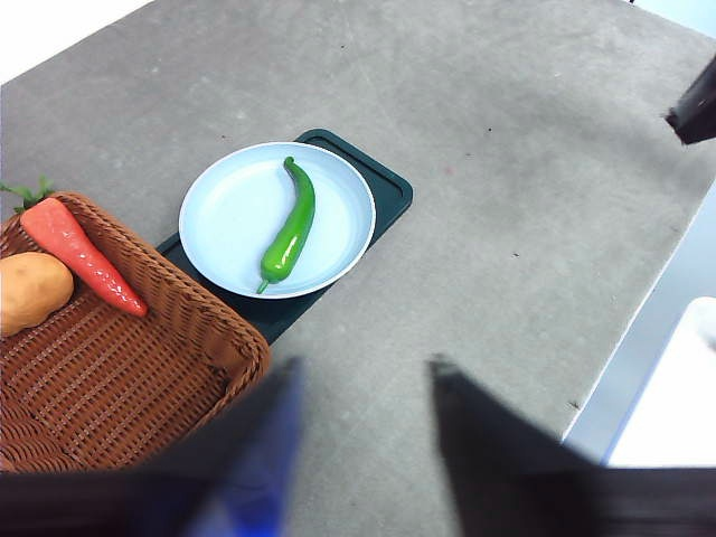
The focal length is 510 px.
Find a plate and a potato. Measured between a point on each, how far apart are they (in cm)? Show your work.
Plate: at (237, 206), depth ≈ 55.6 cm
Potato: at (36, 282), depth ≈ 43.8 cm
Offset across the image ≈ 16.3 cm
Depth offset = 55.6 − 43.8 = 11.8 cm
Total distance = √(offset across the image² + depth offset²) = √(16.3² + 11.8²) = 20.1 cm
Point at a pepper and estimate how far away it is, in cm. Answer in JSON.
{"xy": [280, 260], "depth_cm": 49.6}
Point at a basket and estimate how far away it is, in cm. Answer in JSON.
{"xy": [103, 385], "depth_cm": 44.2}
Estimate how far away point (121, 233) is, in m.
0.47
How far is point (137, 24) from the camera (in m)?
0.72
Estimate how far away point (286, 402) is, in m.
0.11
